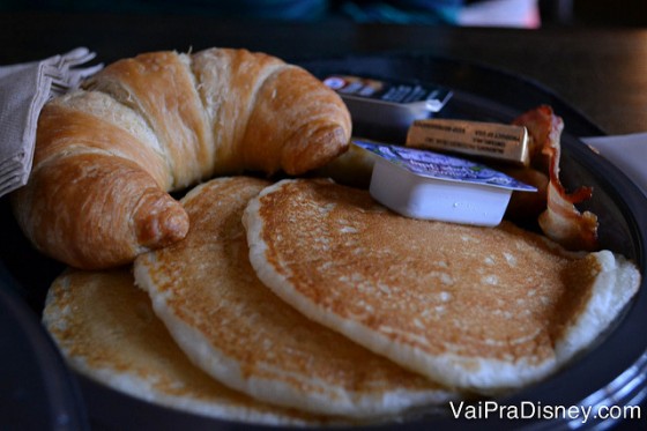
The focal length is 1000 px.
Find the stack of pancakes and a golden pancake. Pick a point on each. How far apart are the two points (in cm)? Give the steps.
Stack of pancakes: at (329, 306), depth ~ 27.3 cm
Golden pancake: at (434, 284), depth ~ 29.2 cm
Offset across the image ~ 3.1 cm
Depth offset = 29.2 - 27.3 = 1.9 cm
Distance = sqrt(offset across the image**2 + depth offset**2) = sqrt(3.1**2 + 1.9**2) = 3.6 cm
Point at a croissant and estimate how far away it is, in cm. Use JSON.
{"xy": [166, 146], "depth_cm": 34.7}
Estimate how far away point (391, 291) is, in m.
0.285
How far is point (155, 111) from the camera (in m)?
0.343
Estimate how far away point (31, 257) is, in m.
0.316
